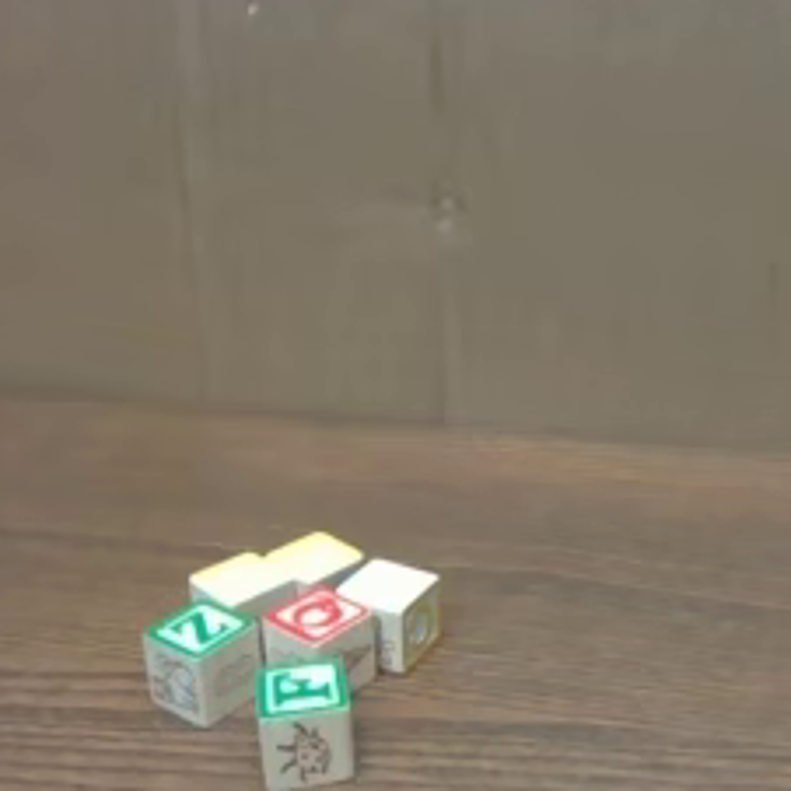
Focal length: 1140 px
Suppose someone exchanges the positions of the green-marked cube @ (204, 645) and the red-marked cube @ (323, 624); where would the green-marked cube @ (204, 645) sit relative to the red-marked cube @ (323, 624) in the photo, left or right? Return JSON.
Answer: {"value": "right"}
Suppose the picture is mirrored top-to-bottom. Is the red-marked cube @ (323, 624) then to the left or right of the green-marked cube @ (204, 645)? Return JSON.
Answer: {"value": "right"}
